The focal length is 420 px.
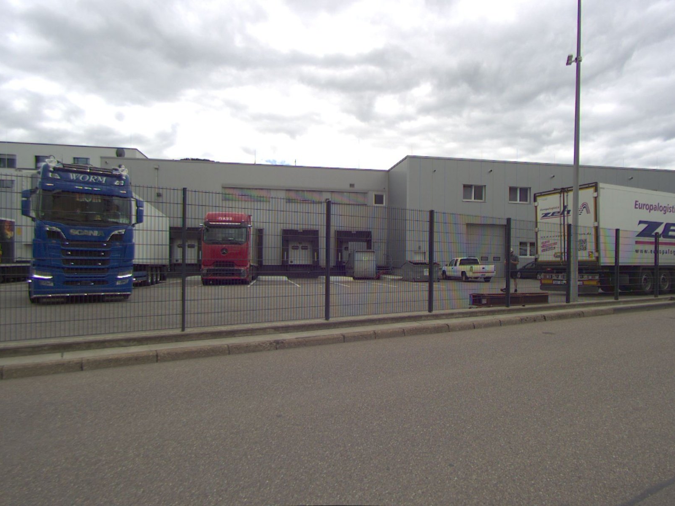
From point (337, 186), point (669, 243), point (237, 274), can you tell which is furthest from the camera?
point (337, 186)

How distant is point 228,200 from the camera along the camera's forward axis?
38.2 metres

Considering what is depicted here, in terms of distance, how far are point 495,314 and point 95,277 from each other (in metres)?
10.5

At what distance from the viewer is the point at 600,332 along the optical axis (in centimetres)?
796

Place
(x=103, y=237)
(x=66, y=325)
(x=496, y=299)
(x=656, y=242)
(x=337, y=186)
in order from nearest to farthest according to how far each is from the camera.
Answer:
1. (x=66, y=325)
2. (x=496, y=299)
3. (x=103, y=237)
4. (x=656, y=242)
5. (x=337, y=186)

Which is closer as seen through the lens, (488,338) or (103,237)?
(488,338)

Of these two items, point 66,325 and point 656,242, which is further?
point 656,242

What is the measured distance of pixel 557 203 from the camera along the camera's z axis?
16.1 metres

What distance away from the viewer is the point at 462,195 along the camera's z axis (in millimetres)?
36031

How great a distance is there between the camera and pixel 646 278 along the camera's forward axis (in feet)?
44.9

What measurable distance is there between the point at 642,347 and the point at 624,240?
35.8 feet

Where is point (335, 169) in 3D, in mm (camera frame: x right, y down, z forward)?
(-221, -7713, 39881)

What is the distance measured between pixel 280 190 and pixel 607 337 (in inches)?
1331

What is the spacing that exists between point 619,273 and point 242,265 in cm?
1693

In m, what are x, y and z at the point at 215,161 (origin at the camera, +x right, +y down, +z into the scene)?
(-11.14, -8.03, 38.03)

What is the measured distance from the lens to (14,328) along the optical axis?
21.9 ft

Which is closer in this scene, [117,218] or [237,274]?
[117,218]

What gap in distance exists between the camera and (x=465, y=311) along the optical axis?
30.2ft

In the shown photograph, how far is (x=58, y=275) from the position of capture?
36.0ft

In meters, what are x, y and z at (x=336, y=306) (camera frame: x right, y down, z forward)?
(-0.03, 1.22, 9.86)

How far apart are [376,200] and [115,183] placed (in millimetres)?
30587

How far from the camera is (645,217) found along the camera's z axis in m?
16.4

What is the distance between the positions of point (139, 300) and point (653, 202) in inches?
751
